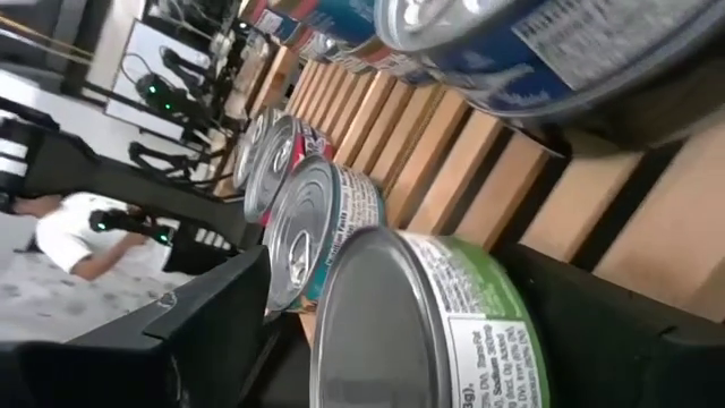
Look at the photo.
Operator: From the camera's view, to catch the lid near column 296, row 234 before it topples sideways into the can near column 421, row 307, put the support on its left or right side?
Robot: Right
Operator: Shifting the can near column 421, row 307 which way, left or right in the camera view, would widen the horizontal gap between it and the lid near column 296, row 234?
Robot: Right
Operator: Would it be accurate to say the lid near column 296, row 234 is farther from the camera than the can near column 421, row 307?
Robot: Yes
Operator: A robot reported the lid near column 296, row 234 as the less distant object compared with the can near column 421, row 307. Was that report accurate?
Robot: No
